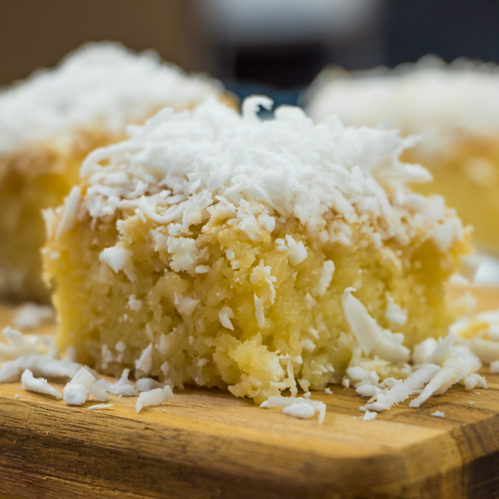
From this photo, how wide is the cake slice at (x=250, y=250) (millimeters)?
I'd put it at 51mm.
Okay, and how long is the cake slice at (x=250, y=250) (millimeters)?
Maybe 72mm.
From the camera, how far is the coconut crumb on board at (x=298, y=411) (millimeters)?
Approximately 178mm.
